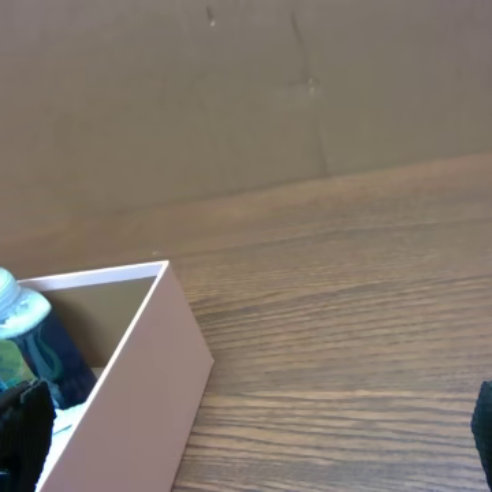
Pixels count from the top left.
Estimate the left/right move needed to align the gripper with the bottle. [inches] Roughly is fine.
7 inches left
